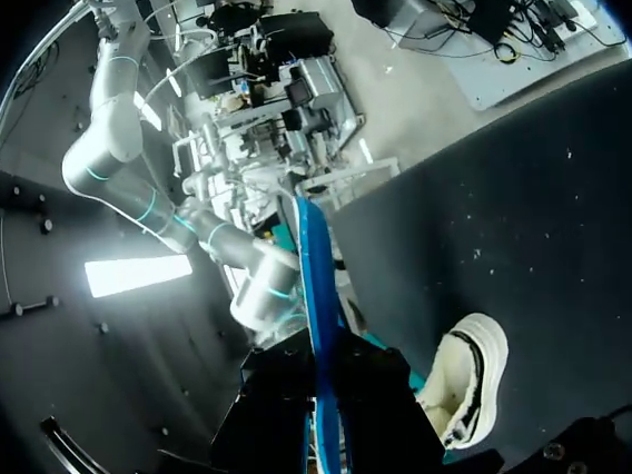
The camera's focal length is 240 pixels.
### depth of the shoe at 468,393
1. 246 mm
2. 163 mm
2.

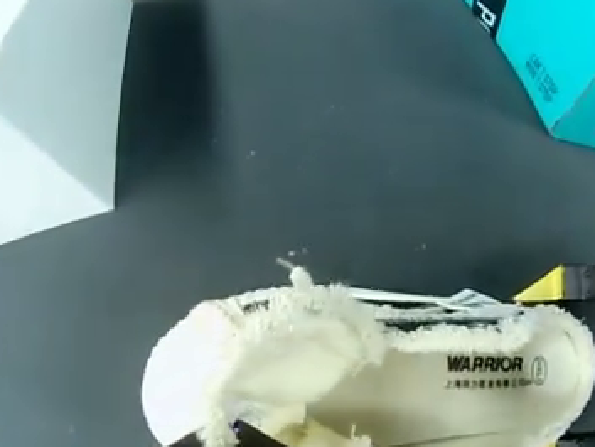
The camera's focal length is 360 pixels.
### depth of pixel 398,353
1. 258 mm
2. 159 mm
2.

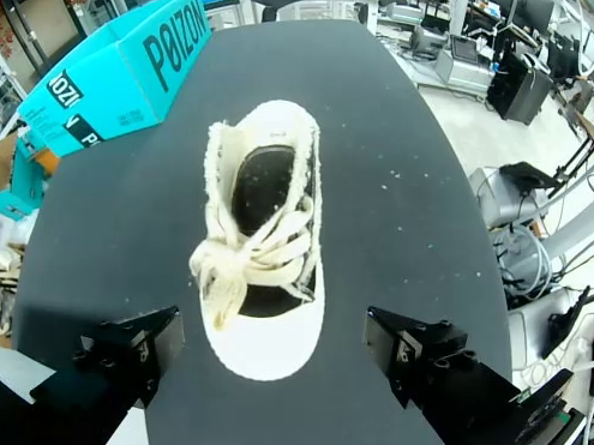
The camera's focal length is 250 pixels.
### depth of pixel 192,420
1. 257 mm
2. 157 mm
2.

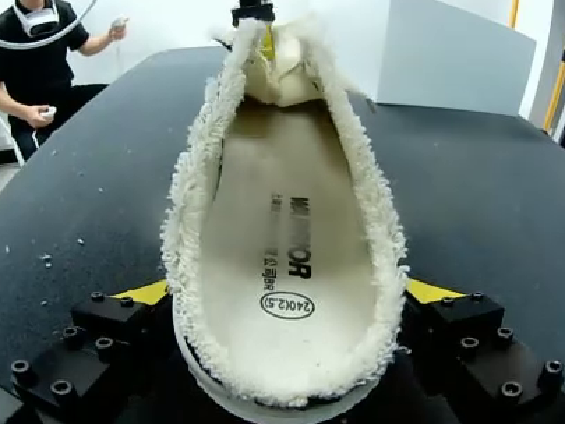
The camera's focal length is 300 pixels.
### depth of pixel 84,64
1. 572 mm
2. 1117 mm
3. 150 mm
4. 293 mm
2.

